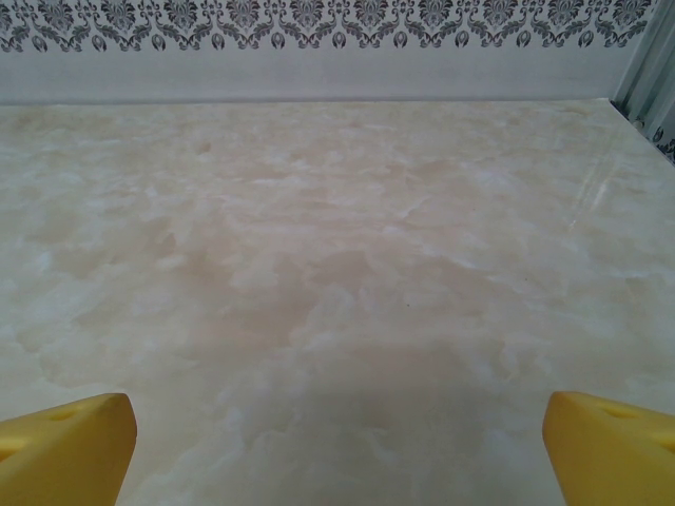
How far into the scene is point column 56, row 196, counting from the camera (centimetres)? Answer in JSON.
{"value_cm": 30.0}
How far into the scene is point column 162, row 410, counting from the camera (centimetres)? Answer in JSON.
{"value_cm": 18.6}
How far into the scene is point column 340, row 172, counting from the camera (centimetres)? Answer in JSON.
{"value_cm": 31.6}
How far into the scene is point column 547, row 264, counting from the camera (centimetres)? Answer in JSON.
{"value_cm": 24.6}
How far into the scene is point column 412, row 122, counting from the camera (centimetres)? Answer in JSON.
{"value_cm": 36.9}
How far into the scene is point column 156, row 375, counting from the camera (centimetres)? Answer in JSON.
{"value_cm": 19.8}
